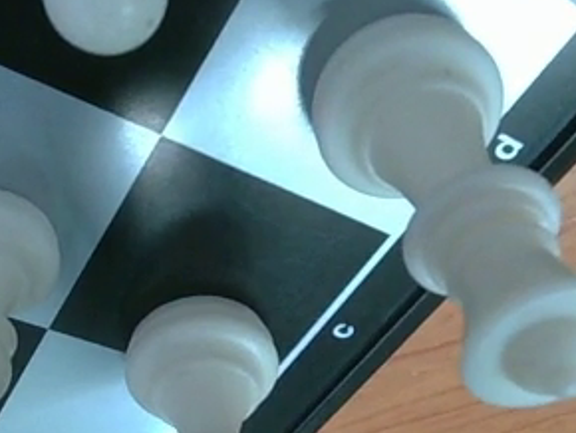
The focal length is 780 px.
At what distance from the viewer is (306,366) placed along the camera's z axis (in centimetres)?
10.9

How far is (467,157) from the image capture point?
7.0cm

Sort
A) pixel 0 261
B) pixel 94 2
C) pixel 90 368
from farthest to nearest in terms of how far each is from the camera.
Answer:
pixel 90 368, pixel 0 261, pixel 94 2

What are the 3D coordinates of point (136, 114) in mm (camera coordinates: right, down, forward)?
(-16, -11, 81)

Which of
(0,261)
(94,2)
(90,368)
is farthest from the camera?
(90,368)

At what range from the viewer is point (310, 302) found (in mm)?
101

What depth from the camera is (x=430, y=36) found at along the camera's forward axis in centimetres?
7.7

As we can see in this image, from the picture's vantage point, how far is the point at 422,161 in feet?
0.233

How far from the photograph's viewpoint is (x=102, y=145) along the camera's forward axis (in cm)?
8.2

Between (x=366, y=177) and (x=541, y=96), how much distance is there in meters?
0.023

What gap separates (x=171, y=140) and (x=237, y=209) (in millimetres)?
12

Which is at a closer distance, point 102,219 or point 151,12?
point 151,12

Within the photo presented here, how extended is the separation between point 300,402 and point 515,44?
0.189 feet

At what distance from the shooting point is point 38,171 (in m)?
0.082

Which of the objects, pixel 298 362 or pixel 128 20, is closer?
pixel 128 20

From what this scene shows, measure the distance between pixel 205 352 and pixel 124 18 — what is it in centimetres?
4.5

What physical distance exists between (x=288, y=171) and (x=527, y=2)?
2.9cm

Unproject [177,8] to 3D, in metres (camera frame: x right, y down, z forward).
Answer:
(-0.011, -0.020, 0.075)

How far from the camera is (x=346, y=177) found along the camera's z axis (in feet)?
0.269

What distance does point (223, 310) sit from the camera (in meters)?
0.095

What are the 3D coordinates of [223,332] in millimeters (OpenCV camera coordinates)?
(-8, 14, 93)

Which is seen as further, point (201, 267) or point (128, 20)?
point (201, 267)

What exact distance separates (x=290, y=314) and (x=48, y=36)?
4.7 cm
